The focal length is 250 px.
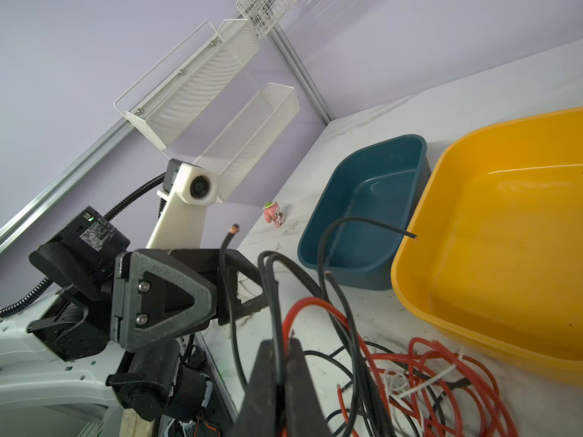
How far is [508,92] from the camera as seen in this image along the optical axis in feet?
1.36

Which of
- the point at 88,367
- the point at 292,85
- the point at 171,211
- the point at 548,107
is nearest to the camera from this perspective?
the point at 171,211

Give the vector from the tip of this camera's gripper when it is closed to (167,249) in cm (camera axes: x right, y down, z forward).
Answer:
(-9.7, -2.4, 10.4)

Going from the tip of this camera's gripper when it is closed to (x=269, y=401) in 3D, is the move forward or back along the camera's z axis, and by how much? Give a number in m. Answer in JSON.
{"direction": "back", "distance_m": 0.029}

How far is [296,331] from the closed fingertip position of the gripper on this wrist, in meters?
0.31

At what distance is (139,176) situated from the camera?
577 millimetres

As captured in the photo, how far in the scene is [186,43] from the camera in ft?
1.95

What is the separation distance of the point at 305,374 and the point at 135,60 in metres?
0.71

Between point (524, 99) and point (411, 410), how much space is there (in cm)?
43.9

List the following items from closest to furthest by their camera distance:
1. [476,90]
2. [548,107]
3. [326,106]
[548,107] < [476,90] < [326,106]

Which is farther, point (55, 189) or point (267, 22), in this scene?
point (267, 22)

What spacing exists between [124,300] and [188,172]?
10.3cm

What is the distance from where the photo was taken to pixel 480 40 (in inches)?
19.00

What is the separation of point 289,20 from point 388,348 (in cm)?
78.5

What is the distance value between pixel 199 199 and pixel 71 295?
6.41 inches

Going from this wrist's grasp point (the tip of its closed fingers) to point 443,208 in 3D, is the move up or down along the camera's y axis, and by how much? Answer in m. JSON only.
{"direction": "up", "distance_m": 0.061}

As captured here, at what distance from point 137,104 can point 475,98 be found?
0.70m

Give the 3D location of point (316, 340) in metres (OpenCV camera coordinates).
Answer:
(0.034, 0.158, 0.349)

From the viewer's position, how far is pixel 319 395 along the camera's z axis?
0.30 metres

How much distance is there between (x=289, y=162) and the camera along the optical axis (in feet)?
2.66

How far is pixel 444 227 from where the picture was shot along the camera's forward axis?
320 millimetres

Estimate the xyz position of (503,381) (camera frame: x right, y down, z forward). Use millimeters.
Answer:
(176, 126, 218)

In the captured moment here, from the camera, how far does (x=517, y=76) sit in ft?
1.39

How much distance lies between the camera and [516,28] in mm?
443

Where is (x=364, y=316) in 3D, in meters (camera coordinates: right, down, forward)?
(0.094, 0.118, 0.328)

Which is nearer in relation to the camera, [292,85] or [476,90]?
[476,90]

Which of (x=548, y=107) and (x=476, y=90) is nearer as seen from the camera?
(x=548, y=107)
